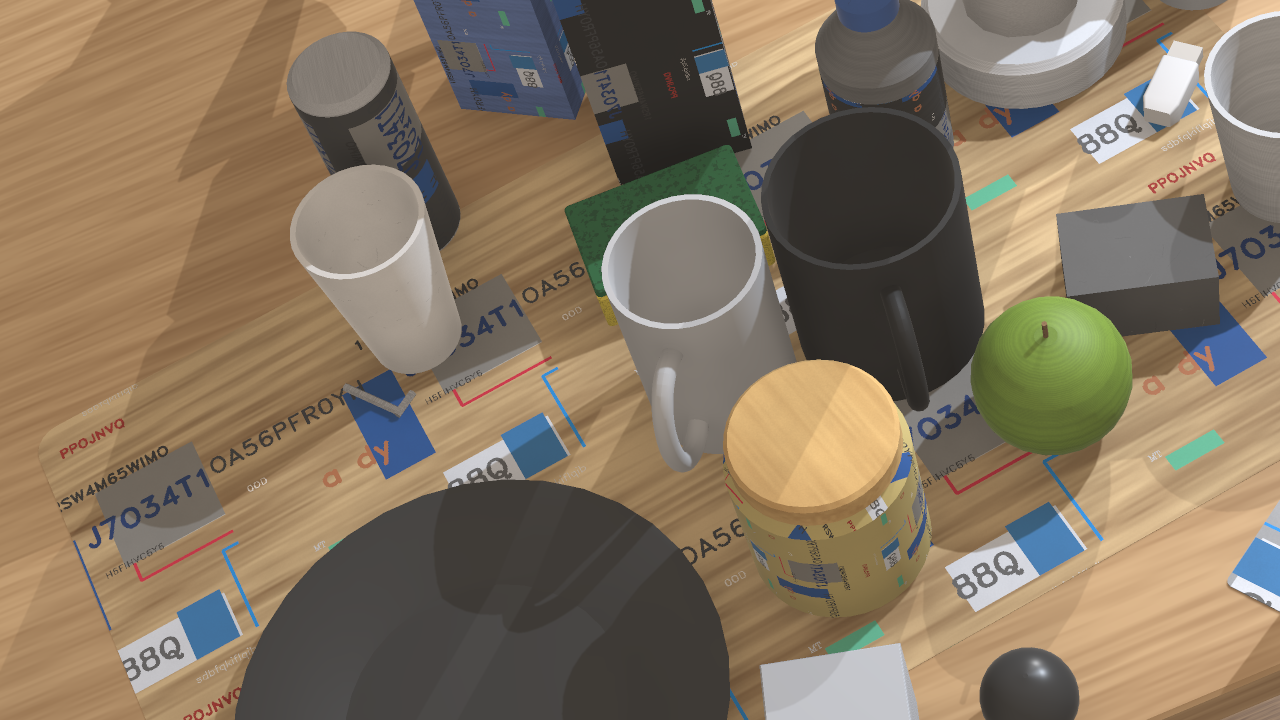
[request] Give me the depth of the mug located at column 688, row 283. Roughly is fine. Answer in a sentence.
[reply] The depth is 46 inches.
[request] From the camera, how far is the ball located at column 1029, row 687? Roughly is fine. Answer in a sentence.
[reply] I'd estimate 40 inches.
[request] Give the depth of the surface at column 53, row 81 relative to the camera. Roughly is fine. Tell me briefly.
[reply] Roughly 55 inches from the viewpoint.
[request] Please compute the straight-line distance between the surface at column 107, row 617 and the ball located at column 1029, row 687. Roughly is fine. Answer in a sentence.
[reply] The distance is about 18 inches.
[request] Tell me how far into the scene the surface at column 509, row 574 sits, measured from the camera. Roughly is fine. Tell me briefly.
[reply] Approximately 45 inches.
[request] depth from camera for the jar located at column 827, row 488
Roughly is fine. Tell me briefly.
[reply] Maybe 40 inches.
[request] Give me the depth of the surface at column 107, row 617. Roughly is fine. Answer in a sentence.
[reply] That's 46 inches.
[request] What's the straight distance from the mug located at column 688, row 283 over to the jar located at column 827, row 488? Roughly is fine. Tell me briefly.
[reply] Around 7 inches, point to point.
